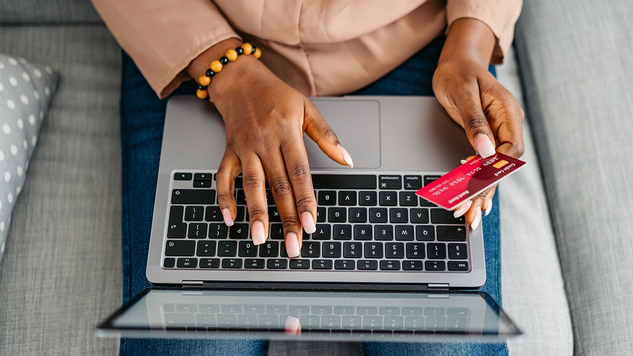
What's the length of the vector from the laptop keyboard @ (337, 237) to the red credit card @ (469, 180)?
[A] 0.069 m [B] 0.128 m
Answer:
B
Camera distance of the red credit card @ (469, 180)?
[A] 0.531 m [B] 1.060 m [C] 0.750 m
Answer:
A
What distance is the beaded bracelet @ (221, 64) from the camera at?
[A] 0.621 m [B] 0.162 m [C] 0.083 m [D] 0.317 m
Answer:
A
